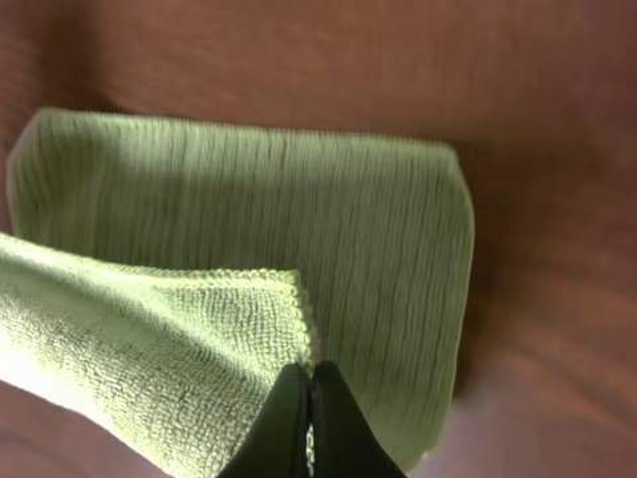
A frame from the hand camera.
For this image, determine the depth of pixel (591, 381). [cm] Approximately 17.4 cm
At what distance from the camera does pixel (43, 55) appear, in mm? Approximately 292 mm
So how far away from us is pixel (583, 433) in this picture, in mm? Approximately 176 mm
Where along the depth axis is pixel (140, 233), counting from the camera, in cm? Approximately 26.0 cm
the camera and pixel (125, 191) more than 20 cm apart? Yes
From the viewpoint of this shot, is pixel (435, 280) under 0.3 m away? Yes
